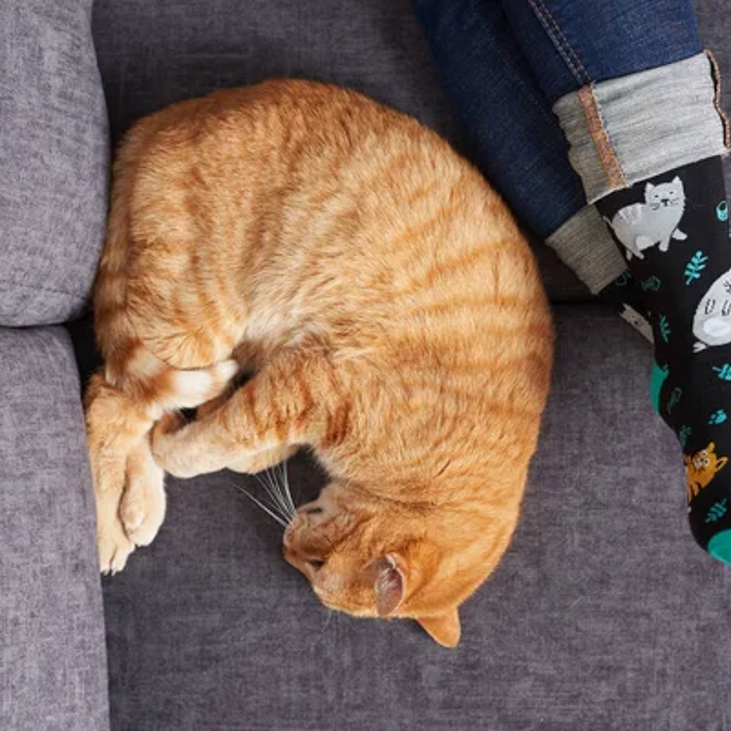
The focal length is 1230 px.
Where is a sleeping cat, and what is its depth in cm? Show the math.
Pixel: (322, 339)
Opposite edges: (180, 108), (459, 635)
Apparent span = √((459 − 180)² + (635 − 108)²) = 596 px
Actual span ≈ 45.3 cm
Depth = focal length × actual span / apparent span = 1230 × 45.3 / 596 = 93.5 cm
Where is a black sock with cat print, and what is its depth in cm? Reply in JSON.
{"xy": [711, 370], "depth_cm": 92.0}
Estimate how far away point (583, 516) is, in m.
0.985
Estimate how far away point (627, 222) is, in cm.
92.0
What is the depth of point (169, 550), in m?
0.977
